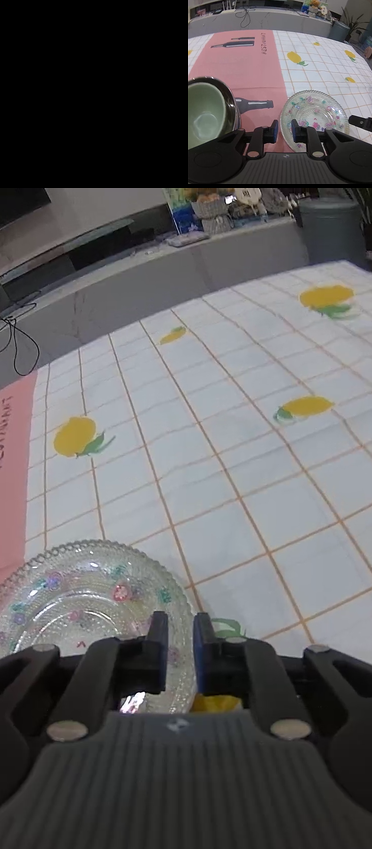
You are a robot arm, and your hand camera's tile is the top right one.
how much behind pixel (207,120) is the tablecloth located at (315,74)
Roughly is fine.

In this image, the tablecloth located at (315,74) is behind pixel (207,120) by roughly 18 cm.

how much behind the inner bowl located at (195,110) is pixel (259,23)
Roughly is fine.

In this image, pixel (259,23) is behind the inner bowl located at (195,110) by roughly 108 cm.

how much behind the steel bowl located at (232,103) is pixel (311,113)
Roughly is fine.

In this image, pixel (311,113) is behind the steel bowl located at (232,103) by roughly 10 cm.

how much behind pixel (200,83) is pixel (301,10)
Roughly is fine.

In this image, pixel (301,10) is behind pixel (200,83) by roughly 119 cm.

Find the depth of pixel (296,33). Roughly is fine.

Pixel (296,33) appears at a camera distance of 49 cm.

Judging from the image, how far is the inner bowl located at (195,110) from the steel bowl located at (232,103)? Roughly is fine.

distance from the inner bowl located at (195,110) to the steel bowl located at (232,103) is roughly 8 cm

